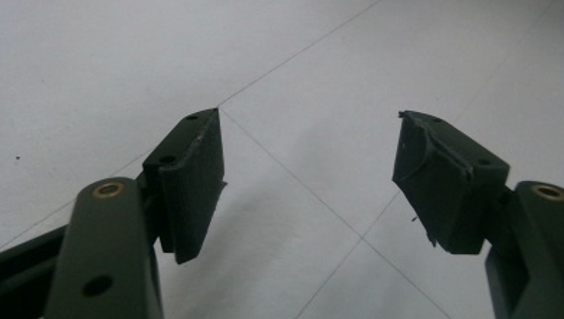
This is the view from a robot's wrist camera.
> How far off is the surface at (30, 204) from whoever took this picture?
12.1 cm
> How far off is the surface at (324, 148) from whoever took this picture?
15.2 cm
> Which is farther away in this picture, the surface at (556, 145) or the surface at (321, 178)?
the surface at (556, 145)
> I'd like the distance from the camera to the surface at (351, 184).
14.4 cm
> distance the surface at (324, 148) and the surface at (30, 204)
12.3 cm
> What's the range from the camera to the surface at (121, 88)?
15.4 cm
